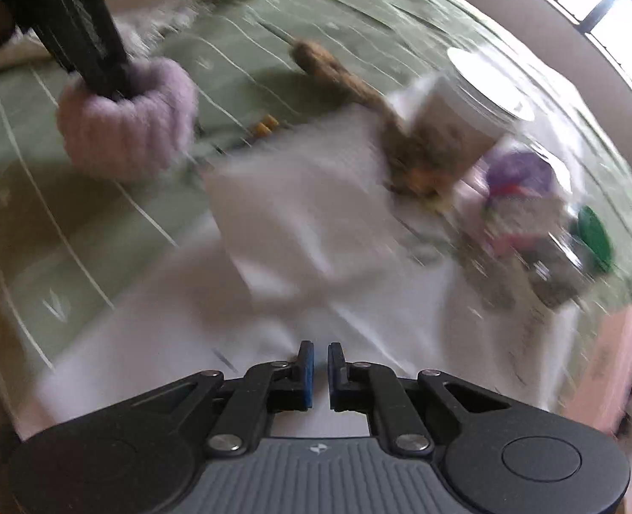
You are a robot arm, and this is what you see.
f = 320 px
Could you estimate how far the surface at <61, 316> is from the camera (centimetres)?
About 13.4cm.

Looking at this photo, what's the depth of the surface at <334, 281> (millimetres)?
About 186mm from the camera.

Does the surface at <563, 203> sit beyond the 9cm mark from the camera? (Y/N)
Y

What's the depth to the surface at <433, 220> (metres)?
The surface at <433, 220> sits about 0.236m away.

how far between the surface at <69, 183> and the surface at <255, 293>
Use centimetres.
Just about 15.1cm.

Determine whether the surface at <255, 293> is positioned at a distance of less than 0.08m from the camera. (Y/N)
N

